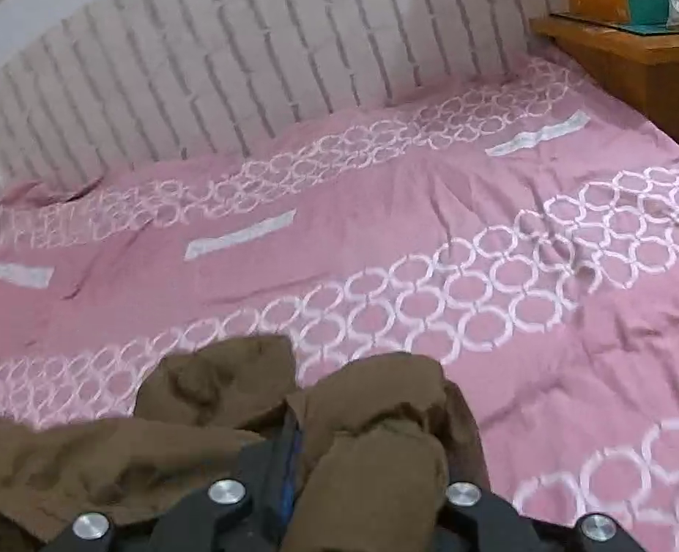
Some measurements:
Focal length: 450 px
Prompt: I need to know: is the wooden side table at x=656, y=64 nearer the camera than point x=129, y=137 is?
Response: Yes.

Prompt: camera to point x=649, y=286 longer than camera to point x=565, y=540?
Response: Yes.

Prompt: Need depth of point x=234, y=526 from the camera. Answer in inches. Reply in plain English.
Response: 2.8 inches from the camera.

